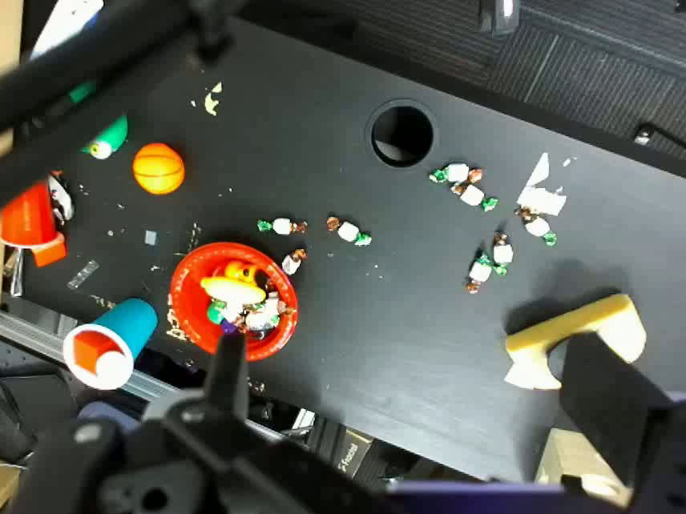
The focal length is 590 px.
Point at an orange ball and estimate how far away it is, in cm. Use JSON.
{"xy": [158, 166], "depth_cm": 73.4}
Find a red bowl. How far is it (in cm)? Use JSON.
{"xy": [208, 259], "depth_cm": 76.9}
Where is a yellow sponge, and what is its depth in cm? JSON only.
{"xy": [611, 319], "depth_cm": 69.3}
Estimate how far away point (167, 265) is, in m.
0.840
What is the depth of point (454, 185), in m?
0.705
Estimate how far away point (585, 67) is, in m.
1.345
